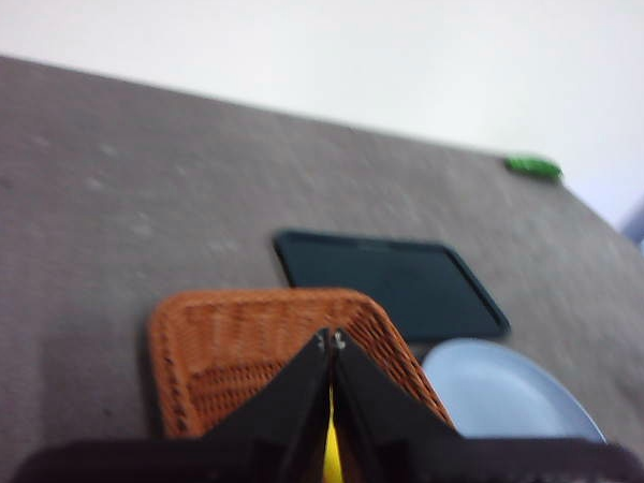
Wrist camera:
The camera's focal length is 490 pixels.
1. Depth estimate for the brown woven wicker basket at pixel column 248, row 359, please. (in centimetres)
38.6
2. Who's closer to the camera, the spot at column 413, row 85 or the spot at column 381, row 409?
spot at column 381, row 409
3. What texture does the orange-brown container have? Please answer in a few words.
A woven, basket-like texture
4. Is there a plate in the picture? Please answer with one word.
Yes
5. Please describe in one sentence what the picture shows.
The picture shows a dark gripper over an orange-brown basket with a yellow object partly visible between its fingers, alongside a dark rectangular tray, a pale plate and a green object on a greyish-brown surface.
